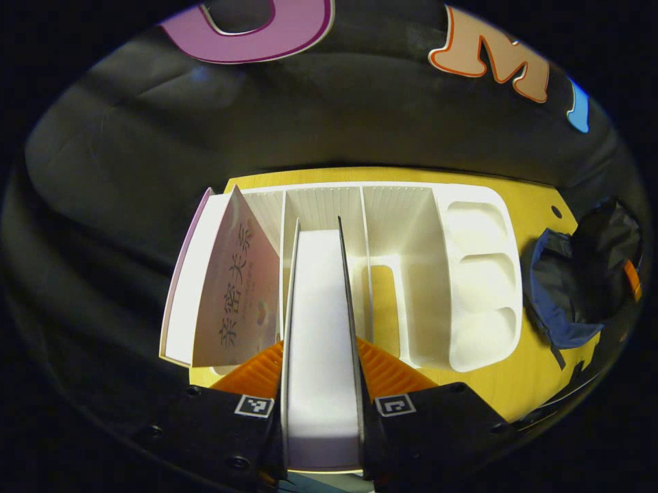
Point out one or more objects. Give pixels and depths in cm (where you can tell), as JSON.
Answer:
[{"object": "white bookshelf", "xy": [480, 273]}, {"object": "book", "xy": [322, 321], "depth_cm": 12.8}, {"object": "yellow wooden table", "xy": [534, 383]}, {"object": "pale pink cover", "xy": [240, 287], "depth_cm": 16.7}, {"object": "dark blue schoolbag", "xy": [576, 287]}]

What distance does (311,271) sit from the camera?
0.16 metres

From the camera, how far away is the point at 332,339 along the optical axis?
11.7cm

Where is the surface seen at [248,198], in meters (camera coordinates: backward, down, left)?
(-0.217, -0.059, 0.085)

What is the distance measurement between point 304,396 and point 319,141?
0.39 metres

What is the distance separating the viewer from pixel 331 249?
17.8 cm

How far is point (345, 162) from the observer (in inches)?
15.69

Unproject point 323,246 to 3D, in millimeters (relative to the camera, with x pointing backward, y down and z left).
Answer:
(-181, 0, 5)

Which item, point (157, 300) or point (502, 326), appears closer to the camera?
point (502, 326)

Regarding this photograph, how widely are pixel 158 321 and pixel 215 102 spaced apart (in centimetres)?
58.1

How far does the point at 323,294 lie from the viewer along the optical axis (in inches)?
5.71

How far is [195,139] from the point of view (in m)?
0.29

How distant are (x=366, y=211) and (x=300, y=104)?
0.718ft

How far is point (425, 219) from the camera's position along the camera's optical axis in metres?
0.23

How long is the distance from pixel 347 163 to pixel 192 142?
29.8cm

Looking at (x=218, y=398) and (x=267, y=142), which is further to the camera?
(x=267, y=142)

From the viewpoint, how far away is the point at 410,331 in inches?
10.72

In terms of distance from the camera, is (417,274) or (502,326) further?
(417,274)
